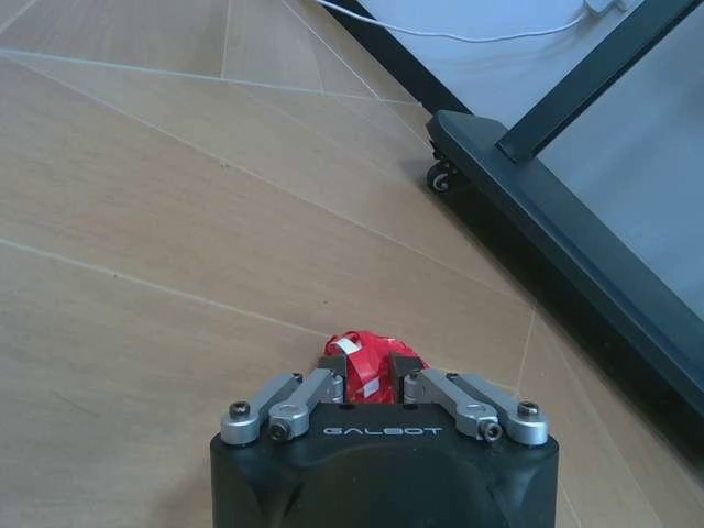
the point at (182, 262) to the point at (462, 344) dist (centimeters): 24.2
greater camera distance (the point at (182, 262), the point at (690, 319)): point at (690, 319)
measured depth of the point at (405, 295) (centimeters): 36.7
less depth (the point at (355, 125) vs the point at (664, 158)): point at (355, 125)
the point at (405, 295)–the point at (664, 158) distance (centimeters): 72.2
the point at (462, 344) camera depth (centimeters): 37.0
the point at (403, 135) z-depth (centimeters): 69.3
